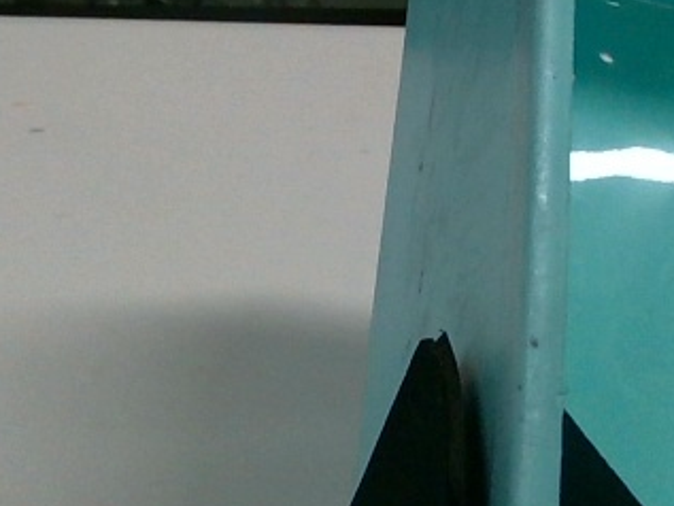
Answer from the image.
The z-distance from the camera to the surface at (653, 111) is 19 cm.
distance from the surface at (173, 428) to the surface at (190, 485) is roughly 2 cm
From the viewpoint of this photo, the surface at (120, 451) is 30 cm away.
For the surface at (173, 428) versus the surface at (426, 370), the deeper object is the surface at (173, 428).
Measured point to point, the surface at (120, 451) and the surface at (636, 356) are 19 cm apart.
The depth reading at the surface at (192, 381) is 32 cm.
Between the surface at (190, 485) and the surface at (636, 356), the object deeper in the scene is the surface at (190, 485).
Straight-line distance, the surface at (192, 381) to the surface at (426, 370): 24 cm.
